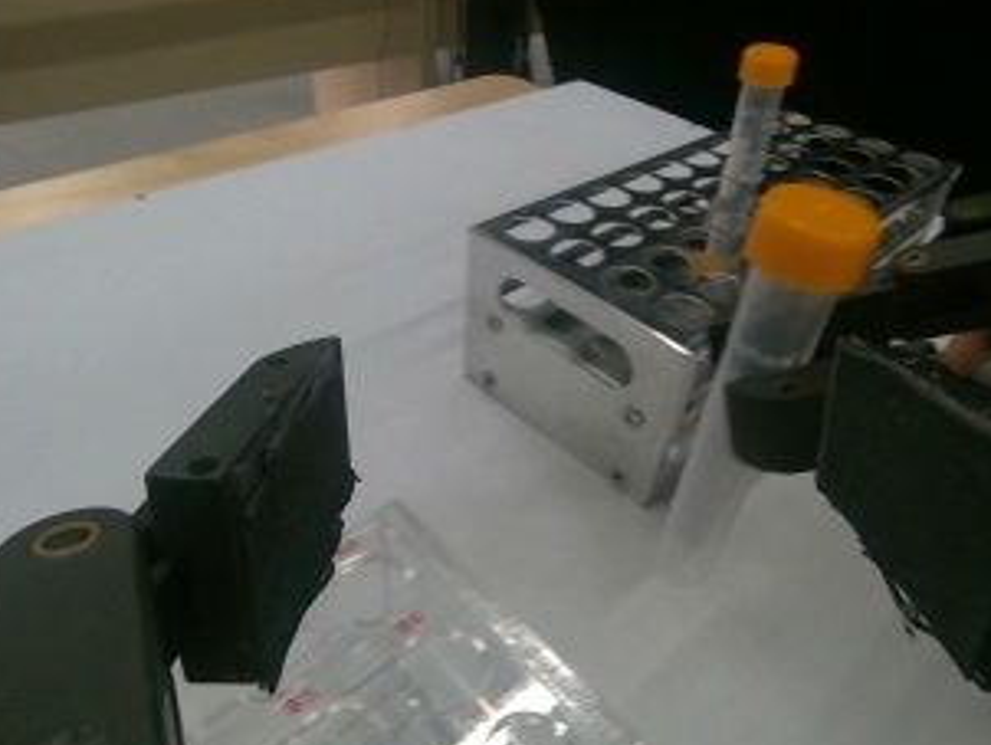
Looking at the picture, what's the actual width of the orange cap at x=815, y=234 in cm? about 2.0 cm
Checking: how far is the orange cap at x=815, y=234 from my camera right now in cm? about 11.7 cm
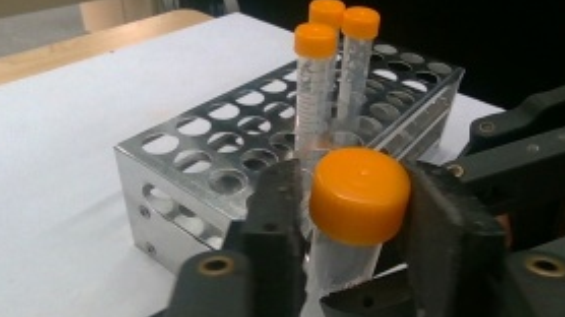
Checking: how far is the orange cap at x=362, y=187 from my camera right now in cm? about 9.7 cm
